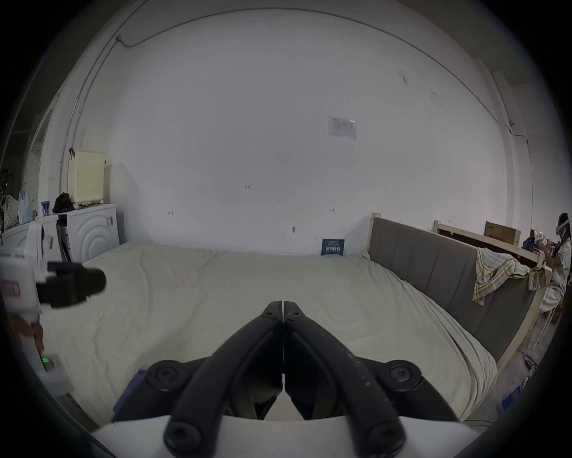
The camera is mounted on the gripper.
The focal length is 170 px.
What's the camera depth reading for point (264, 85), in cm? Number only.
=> 98.0
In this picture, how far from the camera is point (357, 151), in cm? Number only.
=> 112.4
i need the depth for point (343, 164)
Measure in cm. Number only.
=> 114.0
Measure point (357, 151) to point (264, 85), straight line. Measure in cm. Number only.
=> 88.6
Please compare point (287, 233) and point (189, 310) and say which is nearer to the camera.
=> point (189, 310)
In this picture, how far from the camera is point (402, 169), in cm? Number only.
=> 116.1
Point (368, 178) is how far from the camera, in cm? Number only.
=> 116.7
